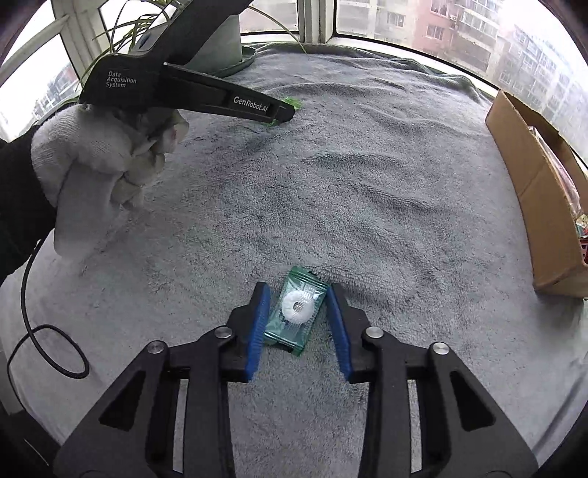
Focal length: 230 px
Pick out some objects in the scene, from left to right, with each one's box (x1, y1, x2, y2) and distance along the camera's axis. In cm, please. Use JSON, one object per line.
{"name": "gray towel cloth", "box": [12, 45, 588, 478], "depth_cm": 15.8}
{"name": "green candy packet", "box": [264, 267, 329, 356], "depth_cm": 11.1}

